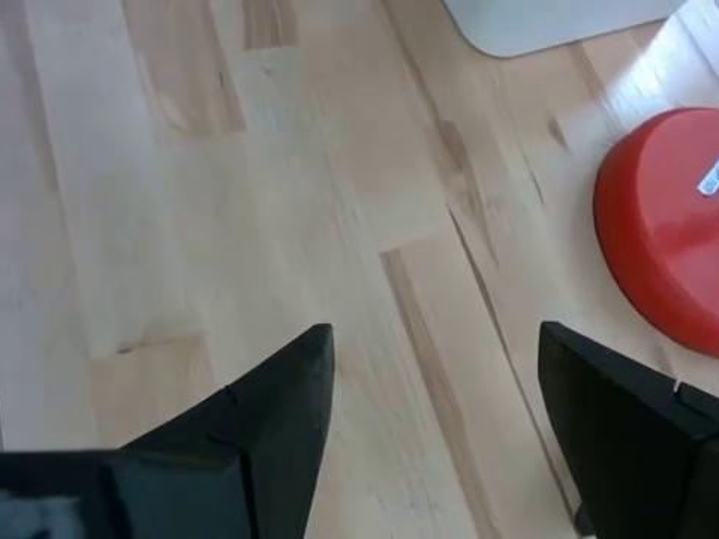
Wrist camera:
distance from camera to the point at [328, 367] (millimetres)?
108 mm

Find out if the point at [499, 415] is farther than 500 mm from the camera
no

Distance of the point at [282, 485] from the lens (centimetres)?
7.8 cm

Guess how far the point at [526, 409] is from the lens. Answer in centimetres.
22.8 cm

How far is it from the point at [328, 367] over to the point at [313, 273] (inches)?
5.1 in

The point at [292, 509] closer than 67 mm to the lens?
no

